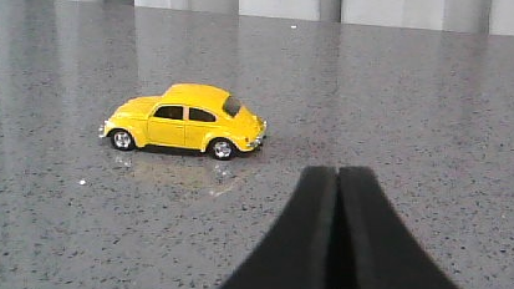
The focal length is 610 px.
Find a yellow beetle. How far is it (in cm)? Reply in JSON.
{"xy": [200, 117], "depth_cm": 41.1}
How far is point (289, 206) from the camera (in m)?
0.10
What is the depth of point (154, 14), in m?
0.75
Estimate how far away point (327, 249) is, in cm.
8.5
